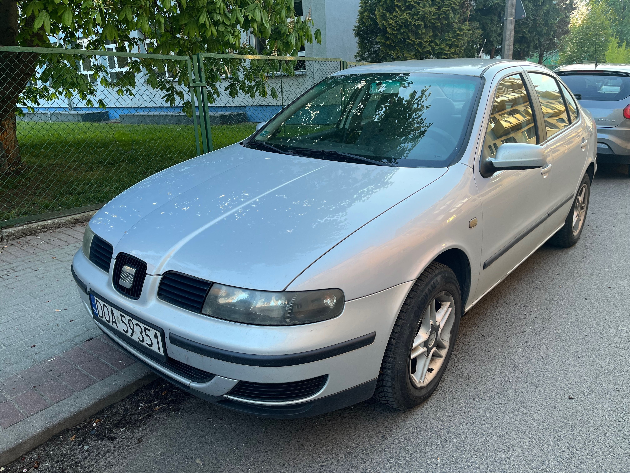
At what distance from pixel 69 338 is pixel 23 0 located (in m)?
4.48

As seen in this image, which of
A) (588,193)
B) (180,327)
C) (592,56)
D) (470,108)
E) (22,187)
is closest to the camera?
(180,327)

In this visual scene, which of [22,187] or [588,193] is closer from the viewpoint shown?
[588,193]

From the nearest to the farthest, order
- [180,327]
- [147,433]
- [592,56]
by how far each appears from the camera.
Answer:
1. [180,327]
2. [147,433]
3. [592,56]

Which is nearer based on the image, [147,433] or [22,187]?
[147,433]

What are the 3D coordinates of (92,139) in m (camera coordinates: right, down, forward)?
(-3.19, -1.39, 7.05)

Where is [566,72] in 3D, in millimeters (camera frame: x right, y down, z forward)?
(3883, -2521, 7598)

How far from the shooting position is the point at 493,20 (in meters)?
15.8

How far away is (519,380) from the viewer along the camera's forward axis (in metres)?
2.78

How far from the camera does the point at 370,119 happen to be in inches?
124

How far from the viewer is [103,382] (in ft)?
8.84

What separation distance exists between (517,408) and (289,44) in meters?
5.72

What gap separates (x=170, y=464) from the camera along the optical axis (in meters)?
2.23

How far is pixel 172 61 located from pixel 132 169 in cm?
167

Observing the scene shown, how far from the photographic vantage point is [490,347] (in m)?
3.13

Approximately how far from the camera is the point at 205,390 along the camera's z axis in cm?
207

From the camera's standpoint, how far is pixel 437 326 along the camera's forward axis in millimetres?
2553

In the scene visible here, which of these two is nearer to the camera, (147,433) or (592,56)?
(147,433)

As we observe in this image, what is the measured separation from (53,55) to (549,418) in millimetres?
5811

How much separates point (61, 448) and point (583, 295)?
3.64 meters

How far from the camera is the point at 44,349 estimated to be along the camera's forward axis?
3.03m

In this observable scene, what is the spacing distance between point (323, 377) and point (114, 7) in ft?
19.0

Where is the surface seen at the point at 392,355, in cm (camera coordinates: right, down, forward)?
(35, 53, 221)
